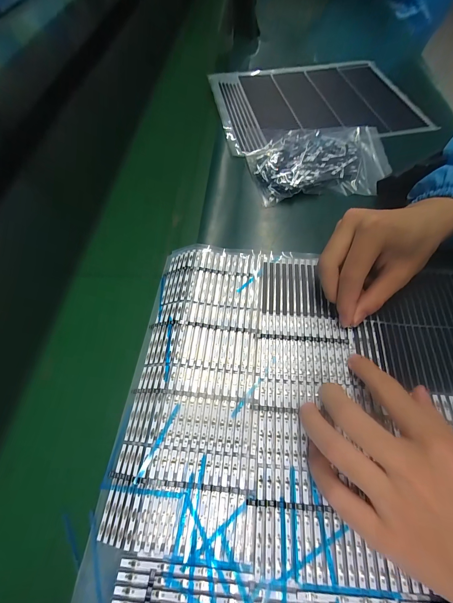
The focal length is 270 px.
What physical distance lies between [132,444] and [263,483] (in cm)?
10.4

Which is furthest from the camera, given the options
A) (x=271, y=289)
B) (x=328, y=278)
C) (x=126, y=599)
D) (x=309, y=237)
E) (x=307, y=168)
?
(x=307, y=168)

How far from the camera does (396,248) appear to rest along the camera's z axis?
0.22 metres

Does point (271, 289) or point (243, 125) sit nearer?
point (271, 289)

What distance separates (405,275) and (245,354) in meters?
0.16

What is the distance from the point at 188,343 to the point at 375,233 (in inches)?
7.07

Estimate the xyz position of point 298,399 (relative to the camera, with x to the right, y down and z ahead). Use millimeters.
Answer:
(60, 81, 216)

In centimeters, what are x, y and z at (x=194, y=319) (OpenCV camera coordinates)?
(-3.0, 1.7, 25.4)

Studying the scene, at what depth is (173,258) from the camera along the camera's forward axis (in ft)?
1.01

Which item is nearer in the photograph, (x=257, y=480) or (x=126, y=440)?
(x=257, y=480)

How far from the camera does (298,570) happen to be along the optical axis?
0.536ft

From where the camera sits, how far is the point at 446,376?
8.81 inches

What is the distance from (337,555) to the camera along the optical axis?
166 millimetres

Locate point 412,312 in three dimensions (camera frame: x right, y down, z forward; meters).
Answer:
(0.181, 0.011, 0.254)

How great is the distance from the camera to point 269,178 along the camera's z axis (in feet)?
1.13

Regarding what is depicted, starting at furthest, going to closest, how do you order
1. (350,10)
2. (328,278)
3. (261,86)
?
(350,10) → (261,86) → (328,278)

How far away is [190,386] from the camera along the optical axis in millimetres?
224

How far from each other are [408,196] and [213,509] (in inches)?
13.93

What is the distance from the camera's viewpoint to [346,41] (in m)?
0.87

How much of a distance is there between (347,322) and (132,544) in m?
0.23

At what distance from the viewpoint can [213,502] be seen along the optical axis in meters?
0.18

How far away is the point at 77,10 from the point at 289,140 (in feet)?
4.50

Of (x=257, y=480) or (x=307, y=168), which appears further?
(x=307, y=168)
